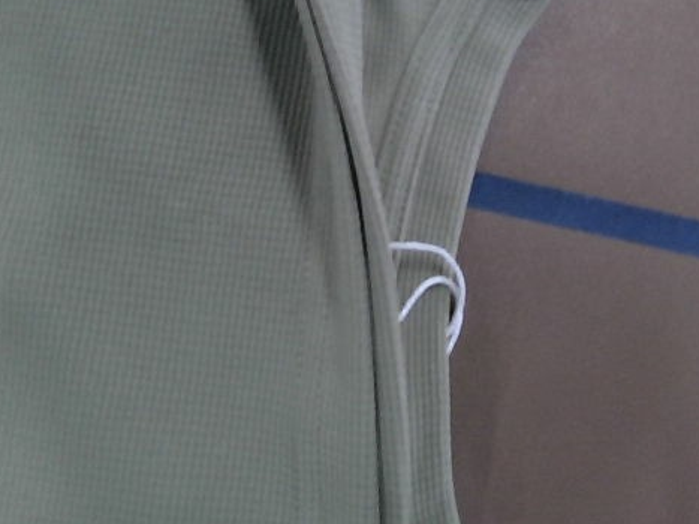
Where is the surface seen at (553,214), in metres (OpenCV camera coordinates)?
(0.055, -0.013, 0.185)

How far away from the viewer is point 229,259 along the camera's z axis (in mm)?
177

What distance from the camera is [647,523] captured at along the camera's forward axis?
184 mm

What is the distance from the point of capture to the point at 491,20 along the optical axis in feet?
0.598

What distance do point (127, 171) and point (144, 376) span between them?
5.2 cm

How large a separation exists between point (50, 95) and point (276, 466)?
11.0cm

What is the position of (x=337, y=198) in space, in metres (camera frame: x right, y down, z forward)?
(-0.003, -0.016, 0.175)

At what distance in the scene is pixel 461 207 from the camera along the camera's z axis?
0.601 feet

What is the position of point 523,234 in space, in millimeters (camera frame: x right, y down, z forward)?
(47, -7, 184)

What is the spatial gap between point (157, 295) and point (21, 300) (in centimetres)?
3.4

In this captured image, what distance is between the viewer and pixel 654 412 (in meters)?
0.184

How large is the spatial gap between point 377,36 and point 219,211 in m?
0.063

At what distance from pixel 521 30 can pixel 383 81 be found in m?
0.040

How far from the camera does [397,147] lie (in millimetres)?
181

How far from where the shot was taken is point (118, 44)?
6.97 inches

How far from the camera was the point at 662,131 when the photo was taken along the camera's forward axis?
0.185 meters

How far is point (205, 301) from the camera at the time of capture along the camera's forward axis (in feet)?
0.578

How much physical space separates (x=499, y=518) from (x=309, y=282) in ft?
0.262
